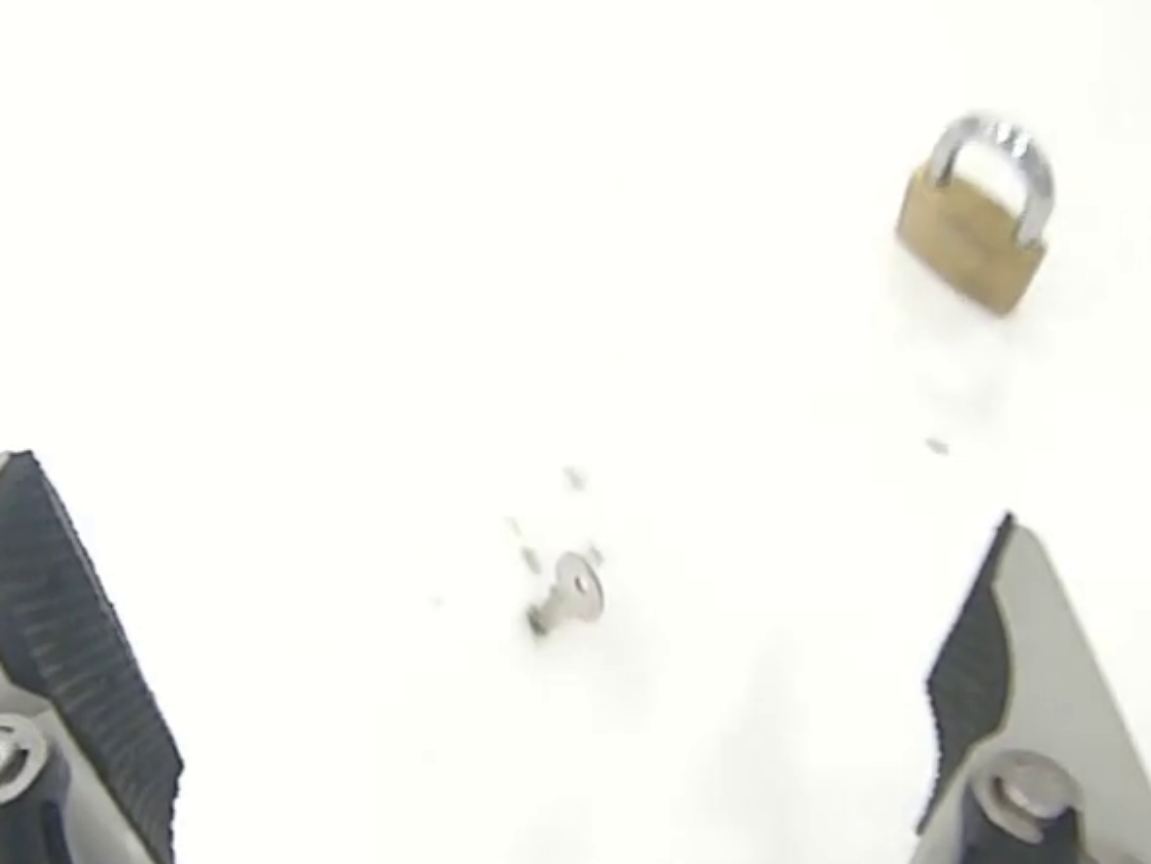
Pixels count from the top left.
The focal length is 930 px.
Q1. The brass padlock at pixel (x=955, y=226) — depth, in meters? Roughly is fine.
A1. ~0.27 m

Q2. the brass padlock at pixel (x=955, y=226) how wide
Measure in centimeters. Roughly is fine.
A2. ~4 cm

